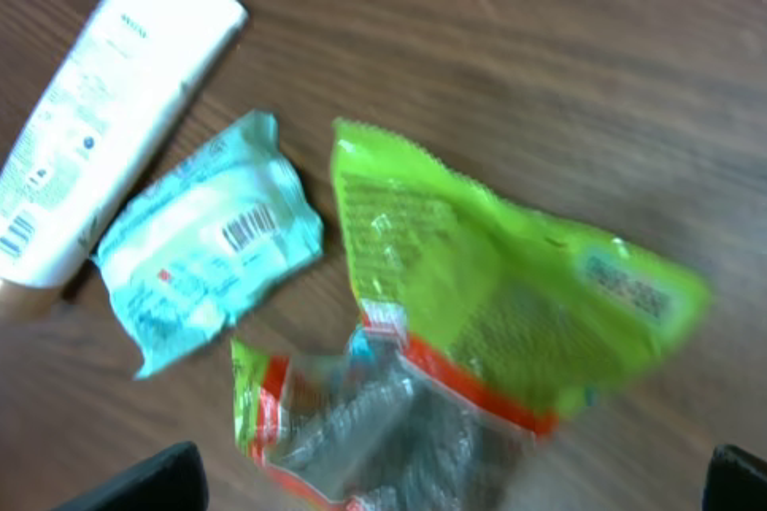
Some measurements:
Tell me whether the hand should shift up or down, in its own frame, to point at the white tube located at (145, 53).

up

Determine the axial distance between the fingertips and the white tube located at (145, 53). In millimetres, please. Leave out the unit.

209

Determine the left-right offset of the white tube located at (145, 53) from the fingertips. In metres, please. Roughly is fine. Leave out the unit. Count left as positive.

0.16

